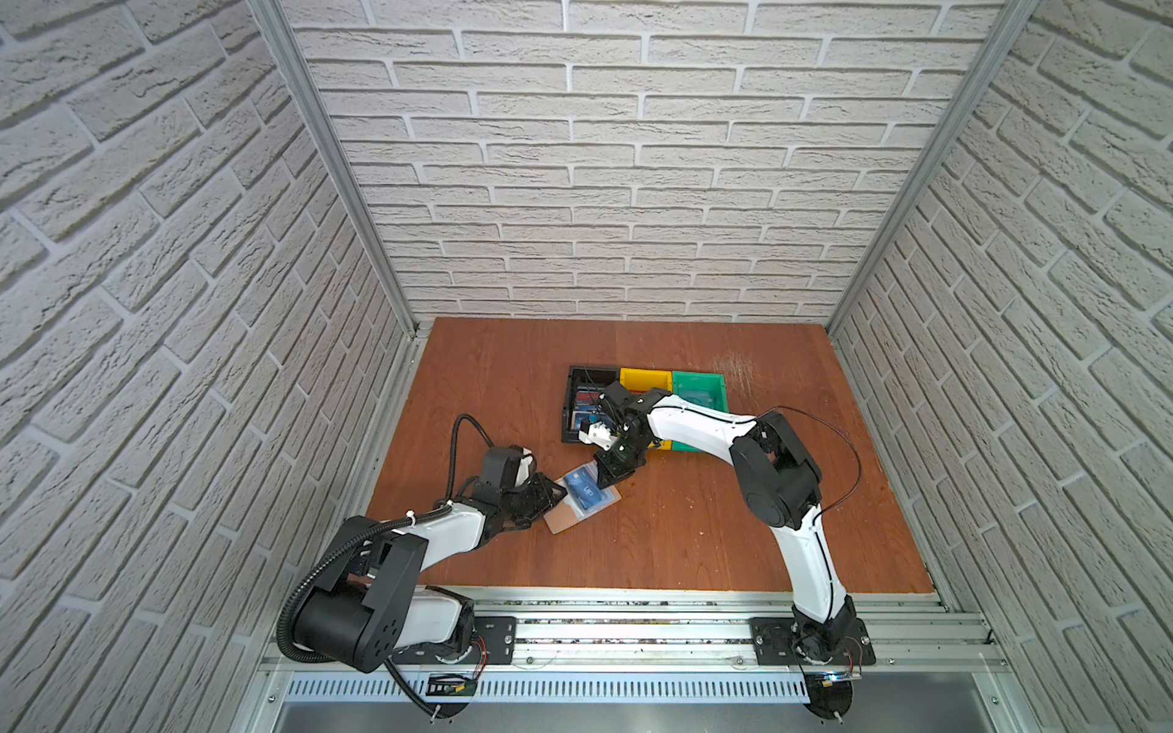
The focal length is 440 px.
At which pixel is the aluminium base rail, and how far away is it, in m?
(555, 636), 0.770 m
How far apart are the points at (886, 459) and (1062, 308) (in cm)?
50.3
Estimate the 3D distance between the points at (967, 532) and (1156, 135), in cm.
64.8
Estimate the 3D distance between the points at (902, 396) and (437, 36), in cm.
117.2
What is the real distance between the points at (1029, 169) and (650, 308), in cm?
78.4
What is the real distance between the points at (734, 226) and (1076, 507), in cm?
77.9
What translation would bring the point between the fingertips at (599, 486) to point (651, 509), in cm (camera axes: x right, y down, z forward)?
10.7, 4.3, -1.7
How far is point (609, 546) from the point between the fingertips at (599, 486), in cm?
12.0
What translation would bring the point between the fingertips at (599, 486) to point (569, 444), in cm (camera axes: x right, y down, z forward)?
-6.8, -7.8, 6.5
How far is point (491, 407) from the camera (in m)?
1.074
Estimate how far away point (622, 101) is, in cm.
83.8
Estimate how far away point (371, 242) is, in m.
1.037
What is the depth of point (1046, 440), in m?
0.671
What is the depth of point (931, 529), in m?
0.907
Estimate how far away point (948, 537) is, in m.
0.867
